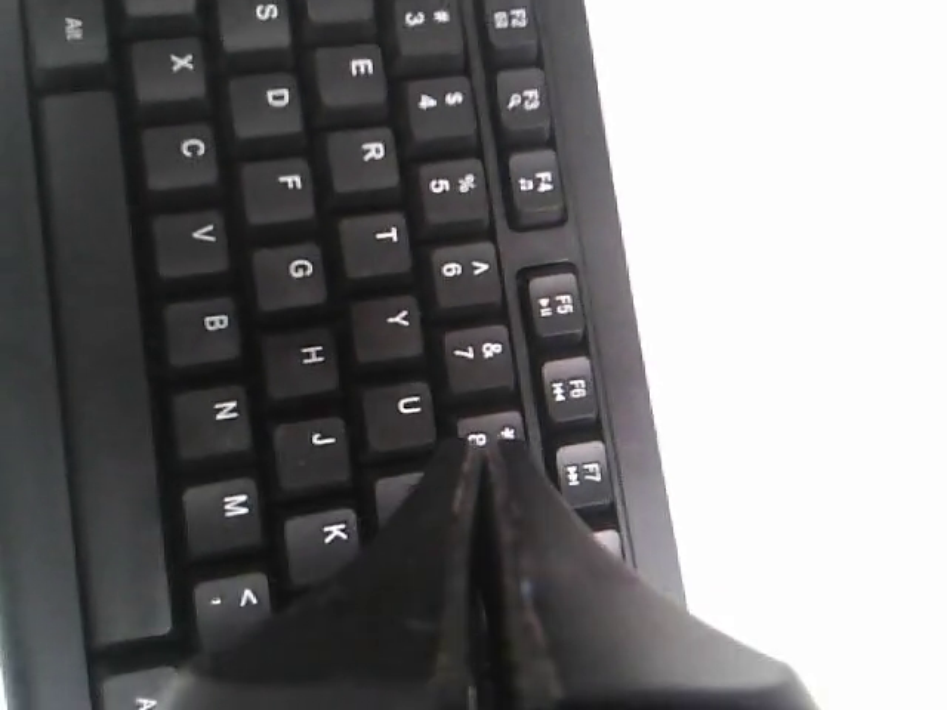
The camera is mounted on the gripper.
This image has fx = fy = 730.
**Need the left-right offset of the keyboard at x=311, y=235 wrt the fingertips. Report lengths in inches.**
1.4 in to the left.

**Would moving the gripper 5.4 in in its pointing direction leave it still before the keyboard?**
No.

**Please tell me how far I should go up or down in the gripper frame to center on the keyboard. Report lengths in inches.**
1.4 in up.

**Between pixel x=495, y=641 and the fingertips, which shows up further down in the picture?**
Pixel x=495, y=641.

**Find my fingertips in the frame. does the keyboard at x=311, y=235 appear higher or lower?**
Higher.

